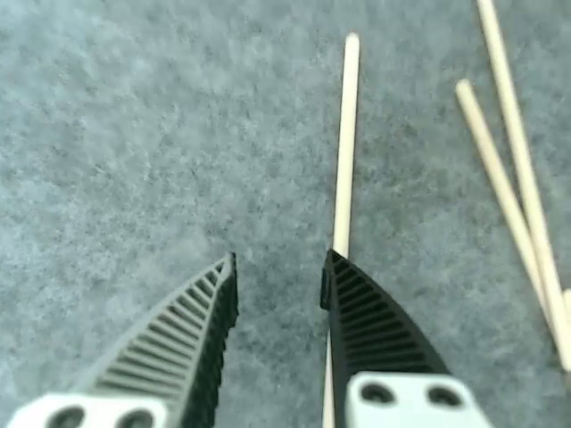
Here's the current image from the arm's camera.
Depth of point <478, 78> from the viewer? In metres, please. 0.179
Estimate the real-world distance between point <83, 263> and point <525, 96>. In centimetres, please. 19.7
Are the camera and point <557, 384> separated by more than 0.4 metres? no
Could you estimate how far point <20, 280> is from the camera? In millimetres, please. 142
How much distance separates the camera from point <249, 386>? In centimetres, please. 14.9
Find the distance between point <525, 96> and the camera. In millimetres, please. 181
